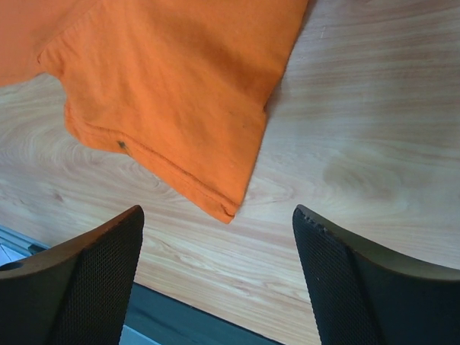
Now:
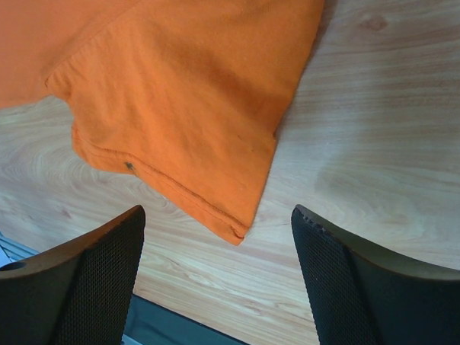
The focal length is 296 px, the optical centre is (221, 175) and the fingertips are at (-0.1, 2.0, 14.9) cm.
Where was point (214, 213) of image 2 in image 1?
[205, 191]
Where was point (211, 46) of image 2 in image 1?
[204, 20]
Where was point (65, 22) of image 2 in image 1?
out of view
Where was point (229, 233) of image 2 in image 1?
[220, 211]
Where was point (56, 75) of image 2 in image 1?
[49, 51]
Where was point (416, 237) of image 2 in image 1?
[401, 211]
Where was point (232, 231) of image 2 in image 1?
[223, 209]
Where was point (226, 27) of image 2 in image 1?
out of view
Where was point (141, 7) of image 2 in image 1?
out of view
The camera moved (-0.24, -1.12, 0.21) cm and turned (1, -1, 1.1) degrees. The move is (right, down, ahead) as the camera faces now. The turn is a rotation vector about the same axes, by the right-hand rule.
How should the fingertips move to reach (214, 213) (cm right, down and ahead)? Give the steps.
Match in image 1: (205, 191)
Lens distortion: small
With the camera's turn undone = (205, 191) rotated by (-1, 1, -1.1) degrees = (211, 196)
Disparity in y = 196 − 213 = -17 px
Pixels from centre = 196 − 175 = 21 px
Depth = (focal length × move down − pixels from centre × move ahead) ÷ disparity = (296 × (-1.12) − 21 × 0.21) ÷ (-17) = (-331.52 − 4.41) ÷ (-17) = -335.93 ÷ (-17) = 19.8 cm
Right of the camera = (x − centre x) × depth ÷ focal length = (214 − 221) × 19.8 ÷ 296 = -0.5 cm
Down from the camera = (y − centre y) × depth ÷ focal length = (213 − 175) × 19.8 ÷ 296 = 2.5 cm
From the fingertips = (right, down, depth) − fingertips = (-0.5, 2.5, 19.8) − (-0.1, 2.0, 14.9) = (-0.4, 0.5, 4.9) cm
Between the fingers? no
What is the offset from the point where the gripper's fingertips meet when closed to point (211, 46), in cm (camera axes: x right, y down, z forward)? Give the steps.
Match in image 1: (204, 20)
Lens distortion: small
With the camera's turn undone = (204, 20) rotated by (-1, 1, -1.1) degrees = (206, 27)
Disparity in y = 27 − 46 = -19 px
Pixels from centre = 27 − 175 = -148 px
Depth = (focal length × move down − pixels from centre × move ahead) ÷ disparity = (296 × (-1.12) − (-148) × 0.21) ÷ (-19) = (-331.52 − (-31.08)) ÷ (-19) = -300.44 ÷ (-19) = 15.8 cm
Right of the camera = (x − centre x) × depth ÷ focal length = (211 − 221) × 15.8 ÷ 296 = -0.5 cm
Down from the camera = (y − centre y) × depth ÷ focal length = (46 − 175) × 15.8 ÷ 296 = -6.9 cm
From the fingertips = (right, down, depth) − fingertips = (-0.5, -6.9, 15.8) − (-0.1, 2.0, 14.9) = (-0.4, -8.9, 0.9) cm
Between the fingers? no
